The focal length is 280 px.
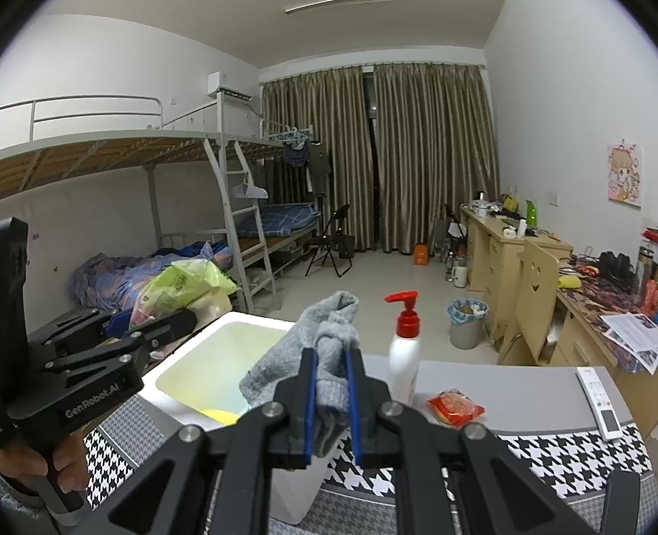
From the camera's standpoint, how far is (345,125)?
3.437 meters

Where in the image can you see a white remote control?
[600, 404]

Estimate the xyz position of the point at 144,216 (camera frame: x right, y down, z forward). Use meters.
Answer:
(-1.730, -0.509, 2.122)

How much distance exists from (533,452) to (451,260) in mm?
2833

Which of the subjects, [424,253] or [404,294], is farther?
[424,253]

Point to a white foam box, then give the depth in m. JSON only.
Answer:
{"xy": [206, 353], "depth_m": 0.290}

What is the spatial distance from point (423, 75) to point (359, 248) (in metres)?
2.693

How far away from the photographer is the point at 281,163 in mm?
3892

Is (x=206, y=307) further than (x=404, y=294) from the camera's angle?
No

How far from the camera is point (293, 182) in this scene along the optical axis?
12.886 ft

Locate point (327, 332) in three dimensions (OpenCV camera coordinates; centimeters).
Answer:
(-0.1, 3.0, 12.6)

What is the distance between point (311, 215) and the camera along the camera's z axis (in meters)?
3.591

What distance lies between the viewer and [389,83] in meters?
3.040

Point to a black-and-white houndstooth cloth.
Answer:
(567,462)

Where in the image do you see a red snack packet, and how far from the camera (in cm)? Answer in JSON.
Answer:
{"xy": [455, 408], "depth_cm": 31.9}

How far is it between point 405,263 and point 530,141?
209.0 centimetres

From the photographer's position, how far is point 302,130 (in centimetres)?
345.6

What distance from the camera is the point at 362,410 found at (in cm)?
7.4

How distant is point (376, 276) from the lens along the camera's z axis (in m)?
2.954

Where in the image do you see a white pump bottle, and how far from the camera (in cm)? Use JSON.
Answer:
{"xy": [404, 353], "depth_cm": 29.2}

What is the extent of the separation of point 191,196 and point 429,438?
10.410ft

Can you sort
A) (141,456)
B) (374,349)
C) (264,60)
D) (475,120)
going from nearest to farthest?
(141,456)
(374,349)
(475,120)
(264,60)
